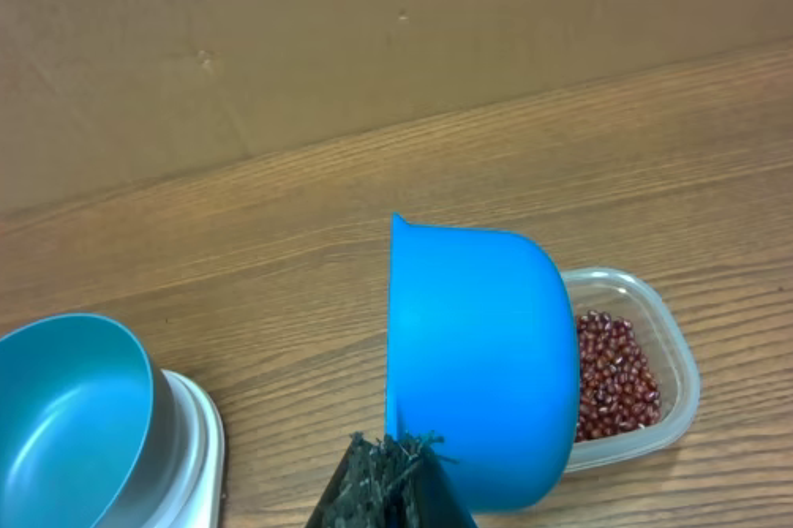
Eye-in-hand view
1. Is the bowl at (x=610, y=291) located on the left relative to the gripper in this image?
nope
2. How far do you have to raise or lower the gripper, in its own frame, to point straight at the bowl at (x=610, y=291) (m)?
down 0.071
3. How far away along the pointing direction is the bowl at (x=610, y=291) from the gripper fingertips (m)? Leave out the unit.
0.226
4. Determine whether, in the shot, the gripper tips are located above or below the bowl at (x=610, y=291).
below
